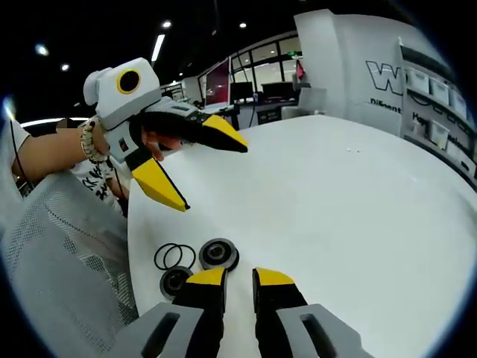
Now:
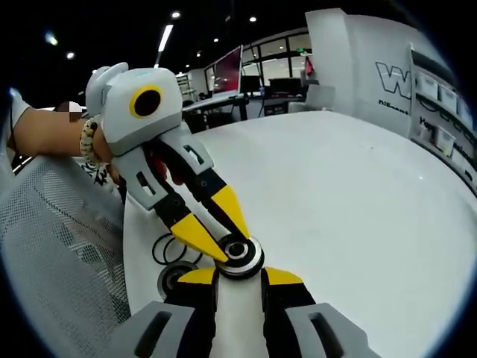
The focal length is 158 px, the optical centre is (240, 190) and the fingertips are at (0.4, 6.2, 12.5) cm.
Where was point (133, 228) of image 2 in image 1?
[137, 238]
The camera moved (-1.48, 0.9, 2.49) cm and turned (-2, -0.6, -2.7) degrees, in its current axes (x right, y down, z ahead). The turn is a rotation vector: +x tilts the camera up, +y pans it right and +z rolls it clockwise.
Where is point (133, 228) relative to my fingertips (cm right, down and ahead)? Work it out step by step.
Match in image 1: (137, 238)
Lens distortion: too large to triangulate
Depth by eye: about 18.0 cm
Right of the camera: about -14.9 cm
Down from the camera: about 5.4 cm
From the fingertips = (right, down, depth) - fingertips = (-14.9, 5.4, 18.0) - (0.4, 6.2, 12.5) = (-15.3, -0.8, 5.5) cm
If I closed now, would that point be between the fingertips? no
